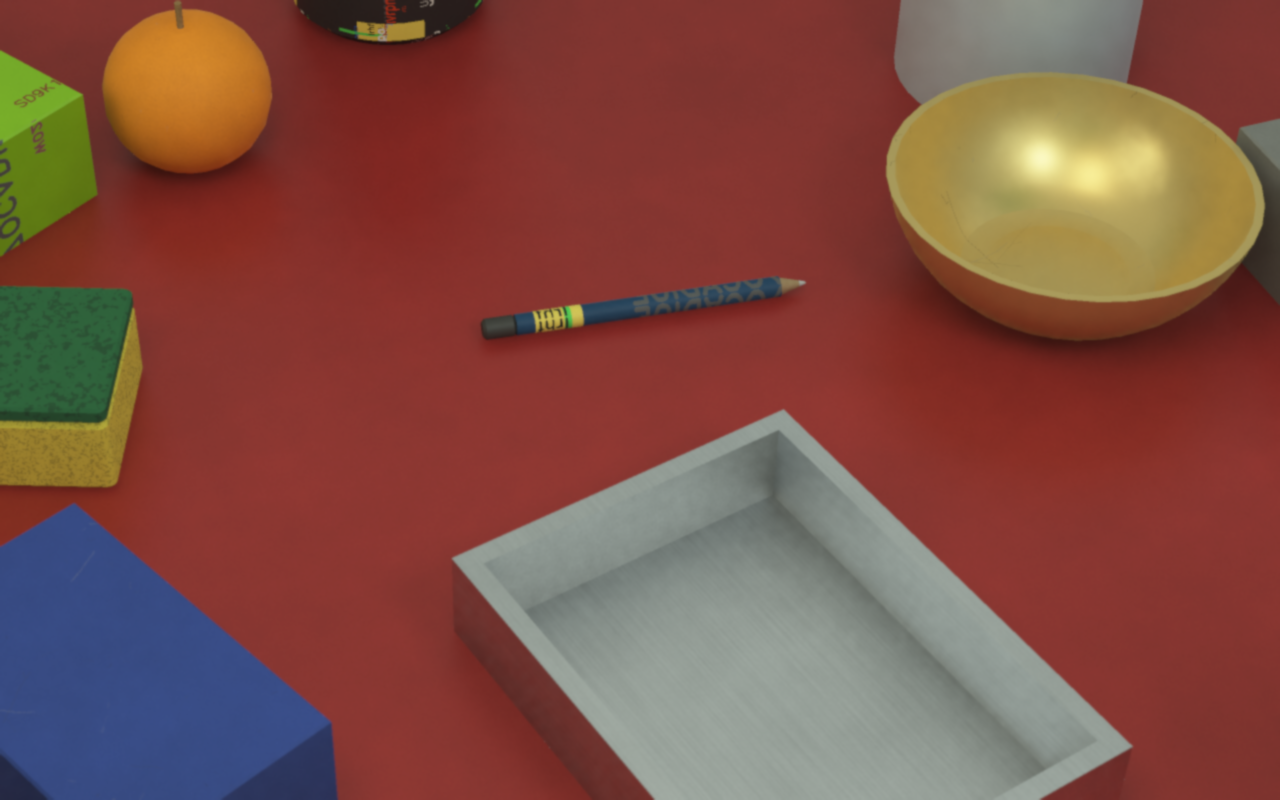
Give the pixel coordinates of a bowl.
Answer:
[1072,202]

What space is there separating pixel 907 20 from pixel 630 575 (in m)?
0.293

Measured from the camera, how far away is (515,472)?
796 mm

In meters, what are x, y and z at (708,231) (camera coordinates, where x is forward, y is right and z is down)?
(0.891, 0.025, -0.061)

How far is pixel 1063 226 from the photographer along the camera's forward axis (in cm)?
89.3

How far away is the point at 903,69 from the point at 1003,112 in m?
0.074

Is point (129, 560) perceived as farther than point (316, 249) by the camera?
No

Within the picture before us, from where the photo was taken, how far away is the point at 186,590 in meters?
0.753

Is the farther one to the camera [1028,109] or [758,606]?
[1028,109]

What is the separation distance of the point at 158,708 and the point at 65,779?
0.032 metres

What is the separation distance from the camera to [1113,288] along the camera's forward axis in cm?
86.8

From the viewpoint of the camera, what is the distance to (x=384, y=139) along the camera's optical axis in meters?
0.926

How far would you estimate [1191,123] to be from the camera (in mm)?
878

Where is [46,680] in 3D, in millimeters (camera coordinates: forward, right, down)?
(657, -158, 75)

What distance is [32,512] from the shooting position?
776mm

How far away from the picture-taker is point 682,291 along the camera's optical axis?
85.4 centimetres

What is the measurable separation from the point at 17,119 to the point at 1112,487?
0.392 meters
